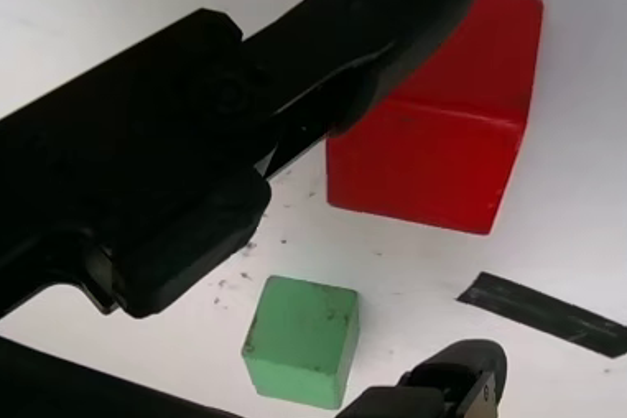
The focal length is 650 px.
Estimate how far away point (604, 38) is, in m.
0.178
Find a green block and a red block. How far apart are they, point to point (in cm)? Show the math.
Green block: pixel (300, 346), depth ≈ 31.5 cm
Red block: pixel (428, 158), depth ≈ 17.0 cm
Difference in the image plane ≈ 7.0 cm
Depth difference = 31.5 - 17.0 = 14.5 cm
Total distance = √(difference in the image plane² + depth difference²) = √(7.0² + 14.5²) = 16.1 cm
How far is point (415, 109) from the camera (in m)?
0.158
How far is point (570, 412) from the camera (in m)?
0.382
